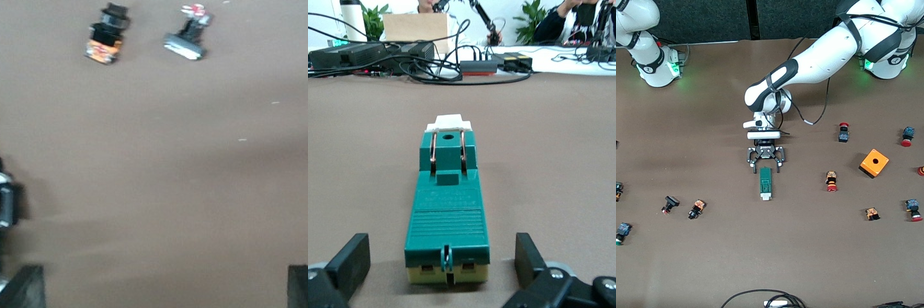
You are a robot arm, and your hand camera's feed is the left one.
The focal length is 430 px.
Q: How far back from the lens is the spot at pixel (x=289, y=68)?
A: approx. 52.2 centimetres
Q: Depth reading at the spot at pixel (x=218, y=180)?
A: approx. 59.5 centimetres
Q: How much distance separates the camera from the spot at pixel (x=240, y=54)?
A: approx. 53.1 centimetres
